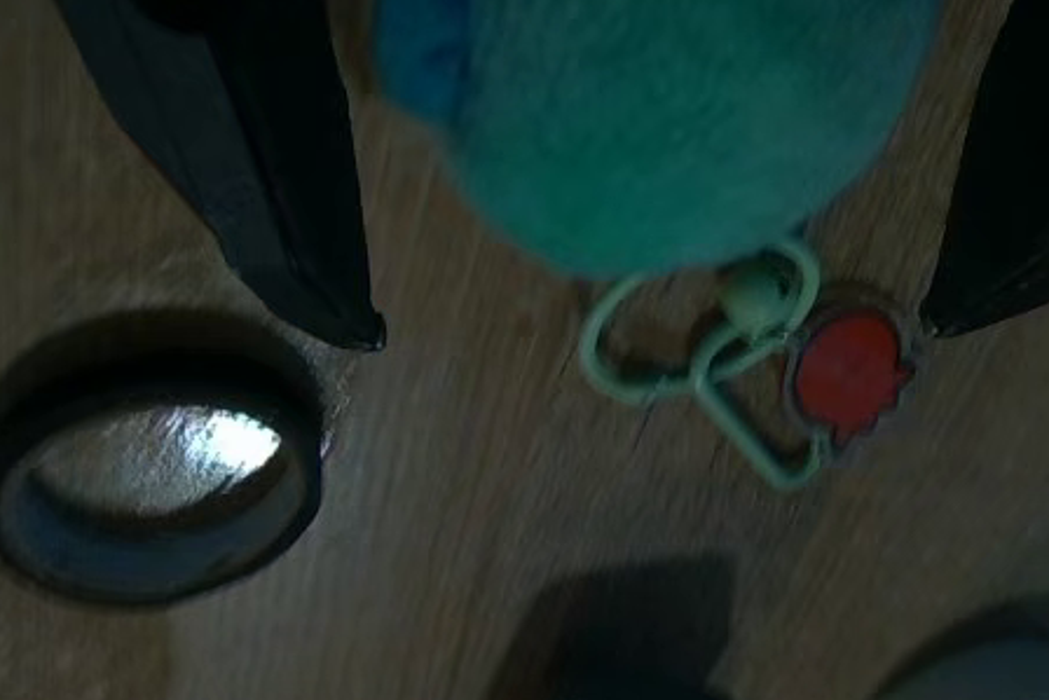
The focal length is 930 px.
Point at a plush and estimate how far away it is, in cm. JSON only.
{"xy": [654, 62], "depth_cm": 10.3}
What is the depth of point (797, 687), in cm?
25.9
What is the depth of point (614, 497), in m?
0.202
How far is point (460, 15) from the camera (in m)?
0.107
